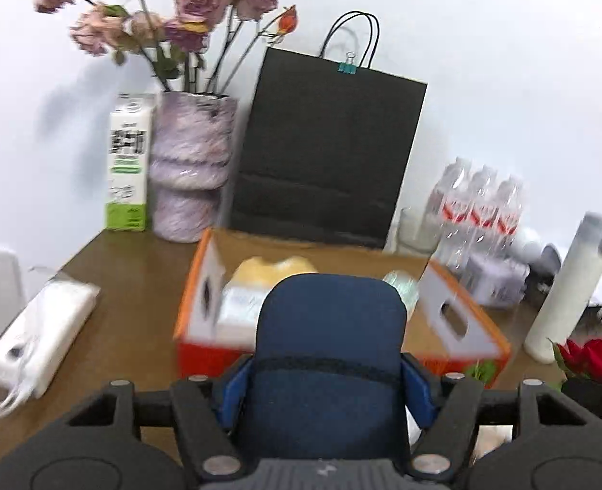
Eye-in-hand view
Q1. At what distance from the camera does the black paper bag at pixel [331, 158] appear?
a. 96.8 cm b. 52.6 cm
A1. b

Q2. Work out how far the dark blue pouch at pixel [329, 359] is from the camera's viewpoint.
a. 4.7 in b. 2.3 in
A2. a

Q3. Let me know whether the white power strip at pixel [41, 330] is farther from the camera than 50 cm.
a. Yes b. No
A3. b

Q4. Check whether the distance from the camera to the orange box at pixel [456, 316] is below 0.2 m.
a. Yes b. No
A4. b

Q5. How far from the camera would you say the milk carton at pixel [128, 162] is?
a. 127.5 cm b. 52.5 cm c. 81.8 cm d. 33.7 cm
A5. b

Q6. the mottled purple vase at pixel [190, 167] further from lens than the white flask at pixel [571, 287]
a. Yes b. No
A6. a

